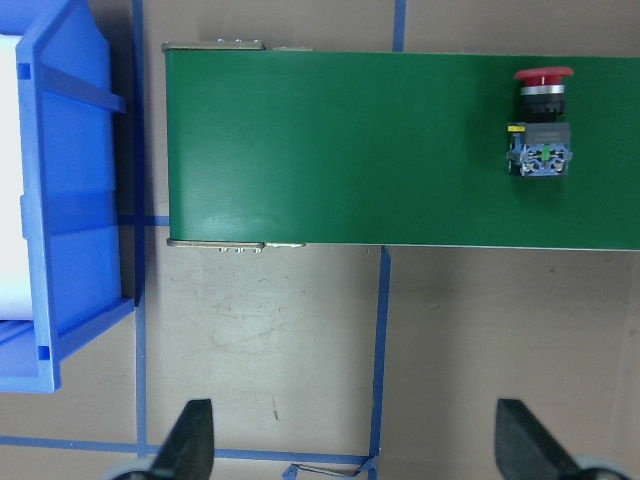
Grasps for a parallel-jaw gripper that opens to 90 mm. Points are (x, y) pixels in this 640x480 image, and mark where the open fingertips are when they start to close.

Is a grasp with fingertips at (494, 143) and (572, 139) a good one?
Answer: Yes

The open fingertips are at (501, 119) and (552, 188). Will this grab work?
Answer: Yes

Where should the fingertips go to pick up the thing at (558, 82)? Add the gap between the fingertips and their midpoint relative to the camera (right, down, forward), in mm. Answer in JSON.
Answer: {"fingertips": [[477, 130], [587, 135]], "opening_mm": 85, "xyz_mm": [163, -84, 359]}

